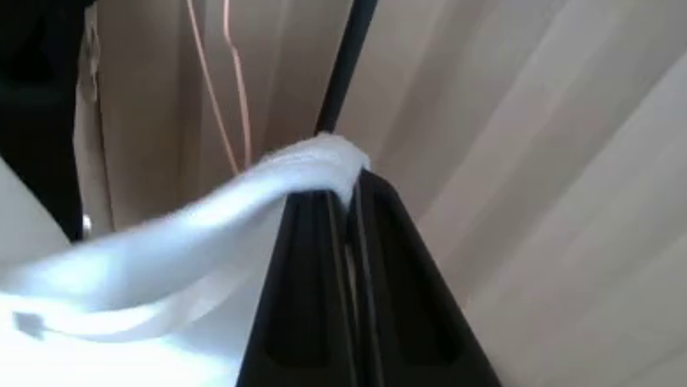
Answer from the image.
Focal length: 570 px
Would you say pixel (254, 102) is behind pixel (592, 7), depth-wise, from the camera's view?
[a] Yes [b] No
a
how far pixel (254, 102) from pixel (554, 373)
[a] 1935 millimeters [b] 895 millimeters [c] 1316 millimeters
b
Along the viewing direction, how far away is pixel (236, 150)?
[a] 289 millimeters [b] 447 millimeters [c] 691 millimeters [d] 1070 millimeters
d
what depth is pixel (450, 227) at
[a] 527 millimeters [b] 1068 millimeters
b
